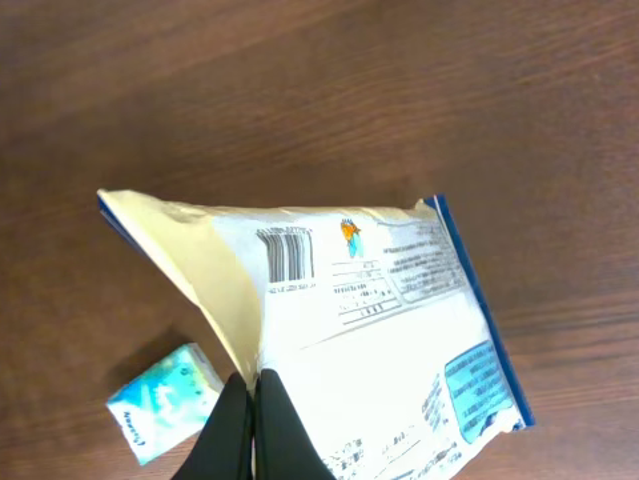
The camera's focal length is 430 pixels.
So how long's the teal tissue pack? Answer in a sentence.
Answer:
I'd put the teal tissue pack at 7.4 centimetres.
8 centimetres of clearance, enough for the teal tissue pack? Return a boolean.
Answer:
true
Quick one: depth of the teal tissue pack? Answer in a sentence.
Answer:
Its depth is about 29.2 centimetres.
